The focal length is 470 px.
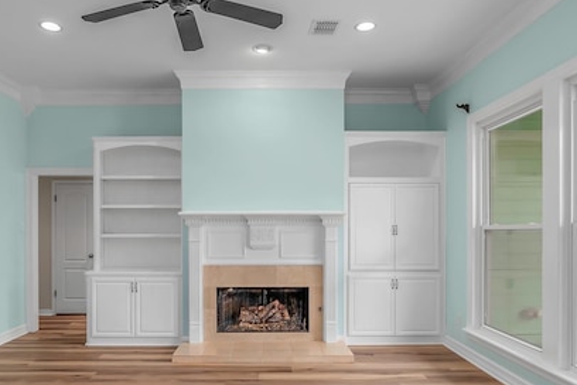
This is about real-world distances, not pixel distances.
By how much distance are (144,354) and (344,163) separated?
286 cm

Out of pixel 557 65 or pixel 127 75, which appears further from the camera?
pixel 127 75

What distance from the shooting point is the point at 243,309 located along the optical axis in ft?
16.2

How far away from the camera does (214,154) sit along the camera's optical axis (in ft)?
16.2

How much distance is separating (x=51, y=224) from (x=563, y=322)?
648 centimetres

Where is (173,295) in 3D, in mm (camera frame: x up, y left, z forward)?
(-1126, 1267, 4975)

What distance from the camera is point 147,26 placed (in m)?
3.80

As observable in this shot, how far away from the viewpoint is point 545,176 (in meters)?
3.29

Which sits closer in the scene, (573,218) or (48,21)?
(573,218)

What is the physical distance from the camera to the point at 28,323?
539 cm

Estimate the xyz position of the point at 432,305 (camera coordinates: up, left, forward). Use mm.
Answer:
(-1224, -1540, 5058)

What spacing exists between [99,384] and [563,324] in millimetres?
3425

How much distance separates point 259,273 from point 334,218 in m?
0.97

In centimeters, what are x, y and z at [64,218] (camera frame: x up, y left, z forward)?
(-40, 335, 679)

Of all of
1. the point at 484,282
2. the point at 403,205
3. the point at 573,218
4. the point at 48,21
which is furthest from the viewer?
the point at 403,205

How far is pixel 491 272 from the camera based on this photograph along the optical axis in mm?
4324

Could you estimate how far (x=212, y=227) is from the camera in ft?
16.0

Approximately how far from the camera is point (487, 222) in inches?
174

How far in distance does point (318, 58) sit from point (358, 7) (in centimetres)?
103

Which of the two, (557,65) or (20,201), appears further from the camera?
(20,201)

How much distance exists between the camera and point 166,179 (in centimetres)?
525

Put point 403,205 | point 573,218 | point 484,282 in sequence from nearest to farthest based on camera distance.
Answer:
point 573,218 < point 484,282 < point 403,205

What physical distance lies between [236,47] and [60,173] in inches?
109
